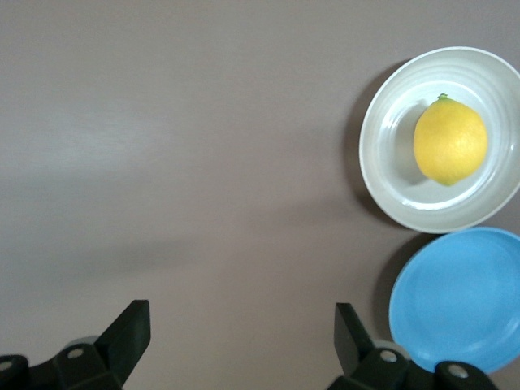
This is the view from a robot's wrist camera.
Ignoring the half of the frame that the part of the blue plate at (456, 298) is missing from, which half remains to look at, left or right?
(1) left
(2) right
Answer:
2
Should a rope on the lemon be pulled rightwards to centre it in the frame?
(1) yes
(2) no
Answer:
2
In the camera's view, which direction should the gripper travel to reach the lemon, right or left?
(1) right
(2) left
Answer:
1
